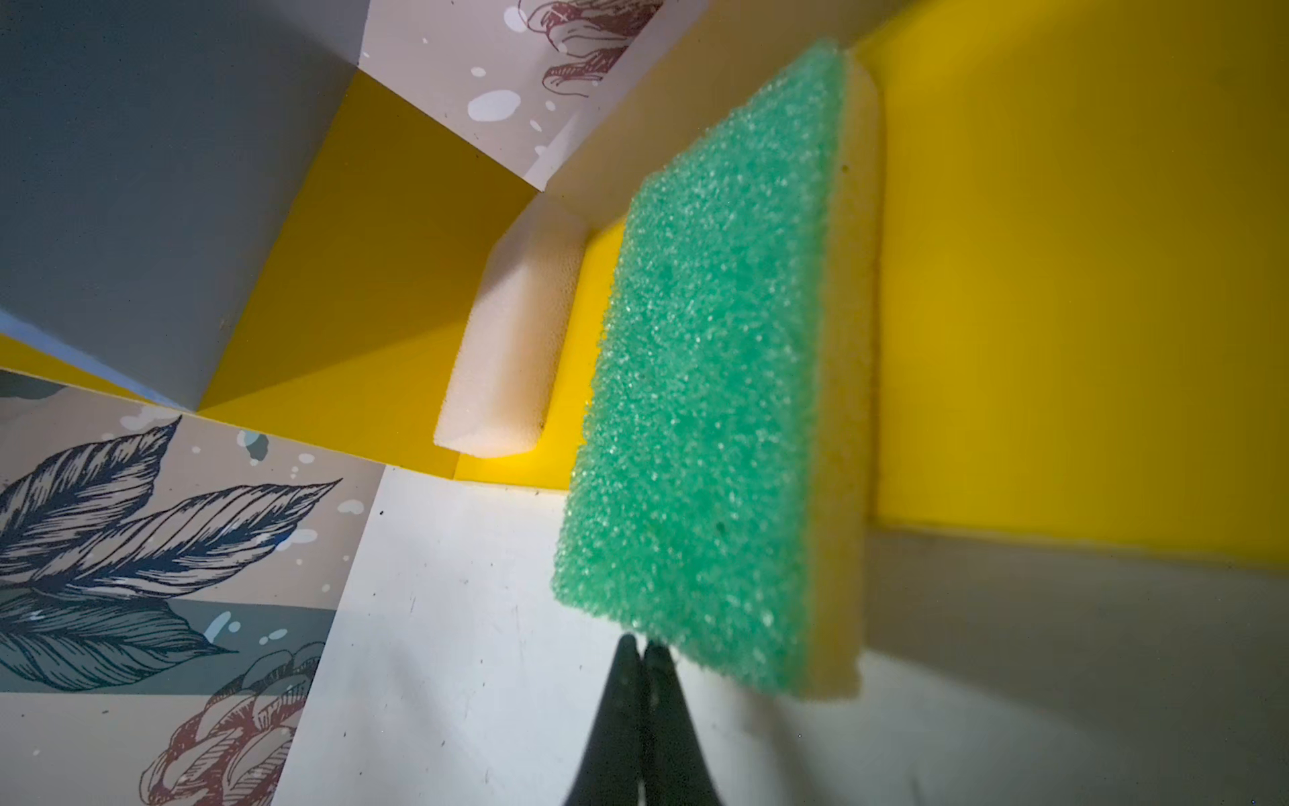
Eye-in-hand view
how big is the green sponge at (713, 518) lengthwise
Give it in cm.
11.6
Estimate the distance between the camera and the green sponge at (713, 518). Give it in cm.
8.1
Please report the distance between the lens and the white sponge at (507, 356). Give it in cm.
18.7
